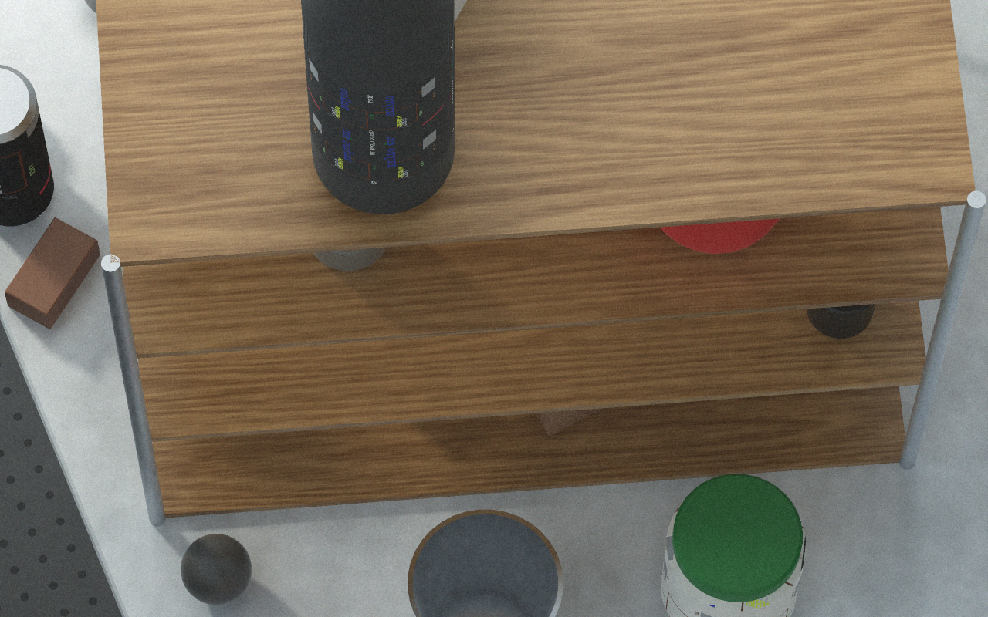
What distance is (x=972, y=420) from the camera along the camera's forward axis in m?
2.816

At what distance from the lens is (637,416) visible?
110.58 inches

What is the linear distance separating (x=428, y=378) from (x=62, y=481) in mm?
1161

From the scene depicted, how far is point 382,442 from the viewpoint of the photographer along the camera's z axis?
9.190 feet

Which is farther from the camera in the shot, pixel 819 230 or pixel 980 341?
pixel 980 341

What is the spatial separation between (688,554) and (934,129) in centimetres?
35.1

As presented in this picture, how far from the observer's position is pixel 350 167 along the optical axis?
2.376 meters

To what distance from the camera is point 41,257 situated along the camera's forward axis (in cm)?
282.5

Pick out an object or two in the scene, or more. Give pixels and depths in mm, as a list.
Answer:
- jar (733, 551): 2673 mm

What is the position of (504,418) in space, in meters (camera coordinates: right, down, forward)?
(0.006, 0.067, 2.808)

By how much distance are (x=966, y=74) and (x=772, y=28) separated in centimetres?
46.2

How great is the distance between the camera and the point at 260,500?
2786 millimetres

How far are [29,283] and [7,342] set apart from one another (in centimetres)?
102.2

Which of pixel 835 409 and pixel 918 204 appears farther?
pixel 835 409

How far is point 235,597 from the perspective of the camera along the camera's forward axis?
108.17 inches

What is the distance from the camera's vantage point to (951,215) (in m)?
2.867

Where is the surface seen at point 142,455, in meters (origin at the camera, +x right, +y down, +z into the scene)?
(-0.205, 0.086, 2.671)

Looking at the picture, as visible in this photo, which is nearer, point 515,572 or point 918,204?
point 918,204
